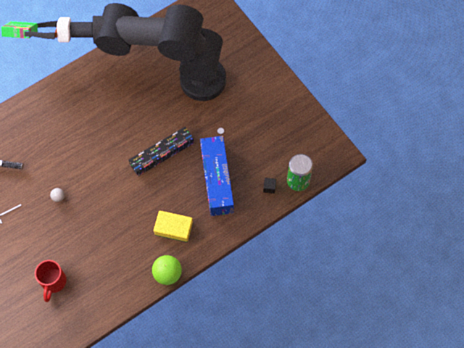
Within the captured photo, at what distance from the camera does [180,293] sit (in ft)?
10.061

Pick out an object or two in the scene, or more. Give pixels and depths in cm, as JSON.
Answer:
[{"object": "sponge", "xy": [173, 226], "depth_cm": 236.2}, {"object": "ball", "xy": [57, 195], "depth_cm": 240.2}]

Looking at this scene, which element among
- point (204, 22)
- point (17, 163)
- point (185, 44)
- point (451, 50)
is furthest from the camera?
point (451, 50)

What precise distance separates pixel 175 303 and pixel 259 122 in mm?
862

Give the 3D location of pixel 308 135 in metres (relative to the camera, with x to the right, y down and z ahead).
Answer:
(0.227, -0.113, 2.510)

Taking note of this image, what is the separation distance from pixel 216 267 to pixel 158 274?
0.839 meters

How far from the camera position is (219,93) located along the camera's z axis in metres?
2.551

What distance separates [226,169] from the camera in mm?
2396

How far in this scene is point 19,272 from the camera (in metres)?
2.354

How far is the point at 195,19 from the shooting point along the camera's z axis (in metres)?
2.327

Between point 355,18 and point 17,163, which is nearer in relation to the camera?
point 17,163

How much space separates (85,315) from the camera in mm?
2304

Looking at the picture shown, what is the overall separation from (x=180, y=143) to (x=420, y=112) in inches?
49.97

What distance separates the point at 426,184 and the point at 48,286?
5.205ft

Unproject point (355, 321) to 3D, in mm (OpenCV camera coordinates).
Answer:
(442, 528, 3022)

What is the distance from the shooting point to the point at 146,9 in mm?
3545

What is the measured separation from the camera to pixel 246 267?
3103 mm

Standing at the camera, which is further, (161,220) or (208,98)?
(208,98)
